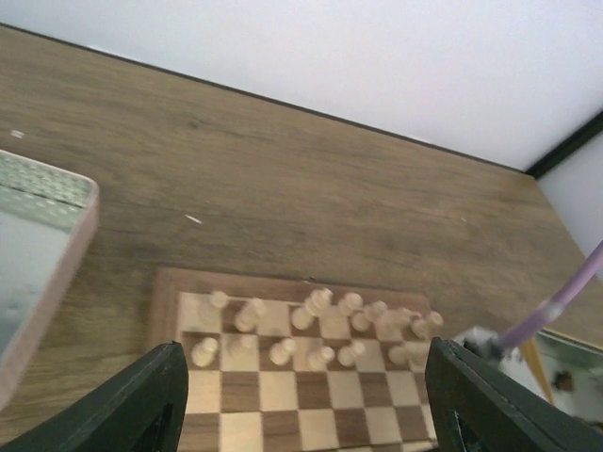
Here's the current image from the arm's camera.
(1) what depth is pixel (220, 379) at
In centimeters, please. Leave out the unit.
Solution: 27.7
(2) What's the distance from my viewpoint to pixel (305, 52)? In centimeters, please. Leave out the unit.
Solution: 54.0
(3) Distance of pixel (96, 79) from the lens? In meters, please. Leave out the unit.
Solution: 0.435
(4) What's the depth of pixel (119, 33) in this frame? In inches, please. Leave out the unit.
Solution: 18.9
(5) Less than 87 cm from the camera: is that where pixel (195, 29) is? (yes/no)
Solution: Yes
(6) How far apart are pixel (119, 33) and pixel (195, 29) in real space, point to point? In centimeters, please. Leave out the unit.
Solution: 9.9
